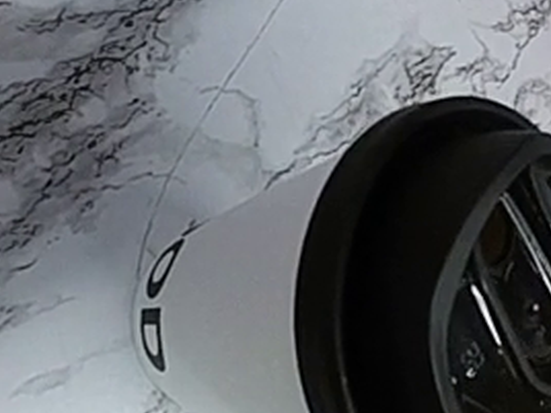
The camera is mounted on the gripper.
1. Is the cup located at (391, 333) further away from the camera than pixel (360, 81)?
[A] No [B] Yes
A
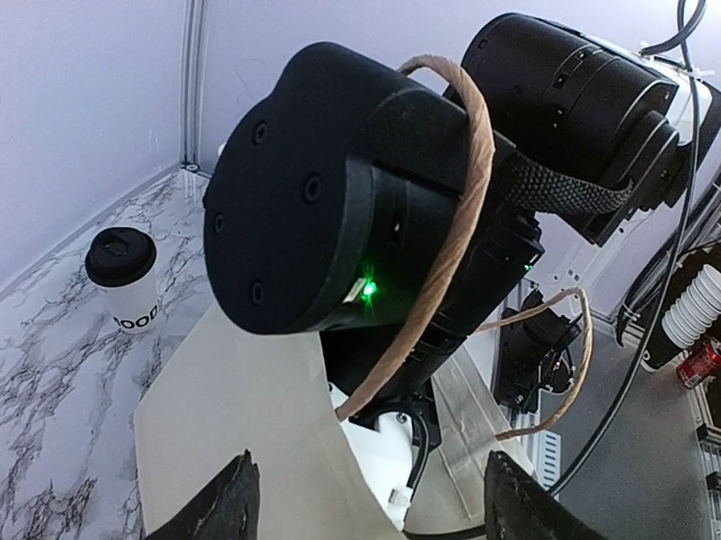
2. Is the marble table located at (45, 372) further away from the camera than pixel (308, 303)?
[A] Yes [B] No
A
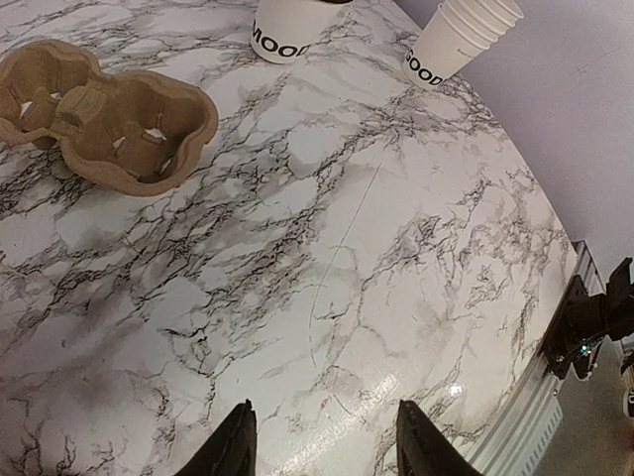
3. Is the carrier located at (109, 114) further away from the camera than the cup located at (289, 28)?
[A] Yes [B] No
B
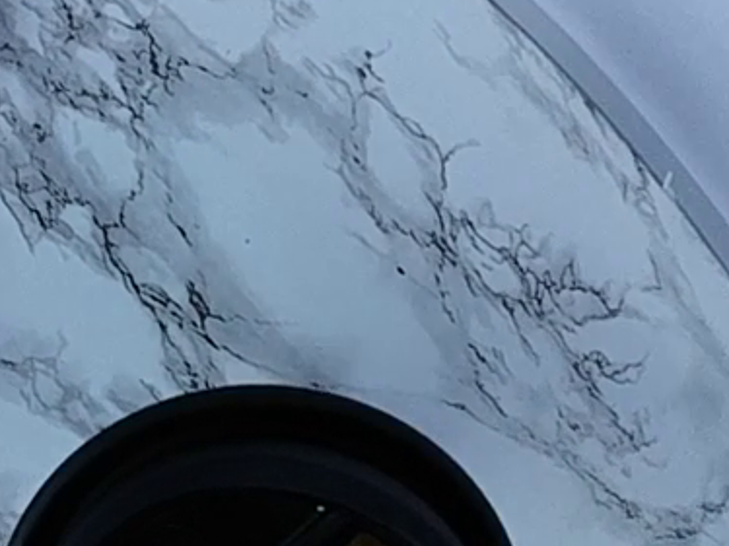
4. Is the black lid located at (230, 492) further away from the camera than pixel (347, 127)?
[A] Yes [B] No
B
